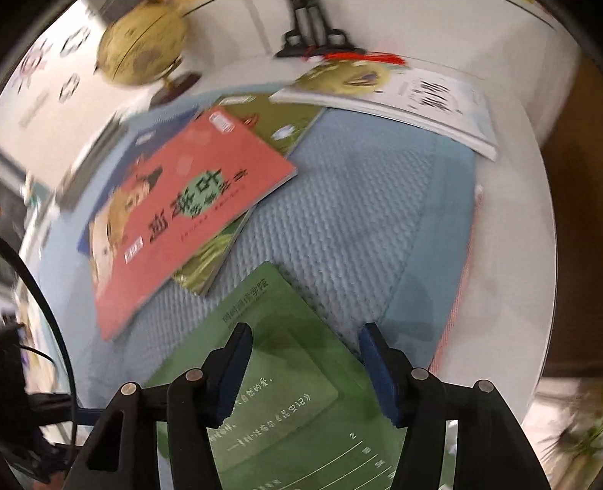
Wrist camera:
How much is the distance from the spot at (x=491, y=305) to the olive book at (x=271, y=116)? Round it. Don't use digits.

twenty-three centimetres

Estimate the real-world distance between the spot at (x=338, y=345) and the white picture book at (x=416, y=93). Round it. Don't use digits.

twenty-three centimetres

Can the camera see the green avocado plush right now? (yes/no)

no

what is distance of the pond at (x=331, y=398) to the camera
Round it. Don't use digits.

pond not visible

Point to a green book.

(x=271, y=323)

